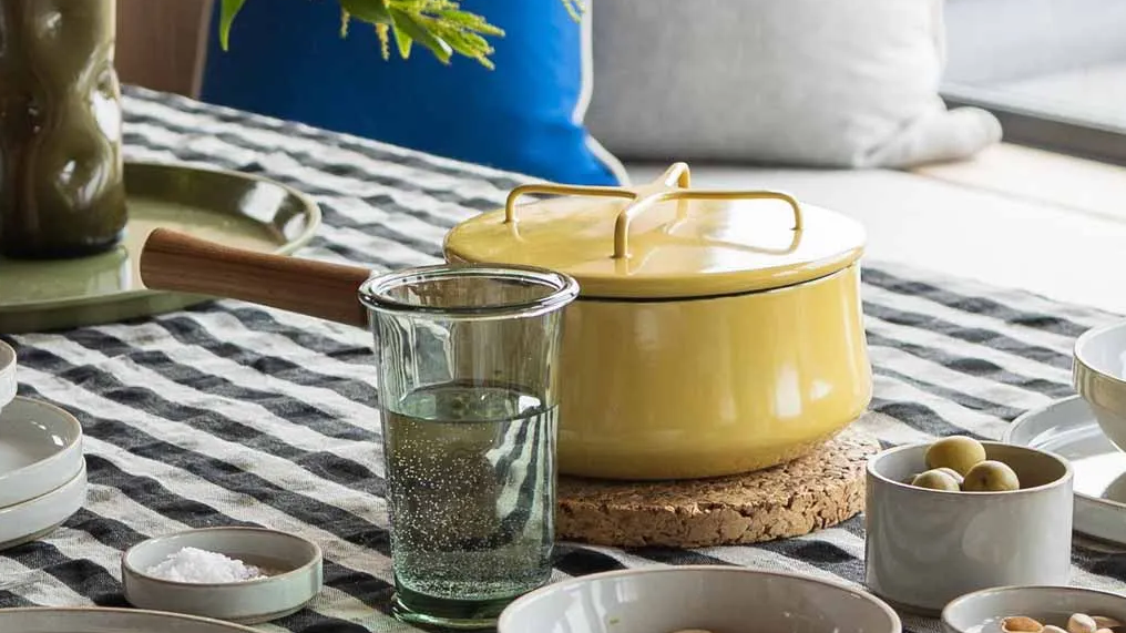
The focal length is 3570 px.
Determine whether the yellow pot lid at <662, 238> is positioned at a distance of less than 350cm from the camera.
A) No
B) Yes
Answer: B
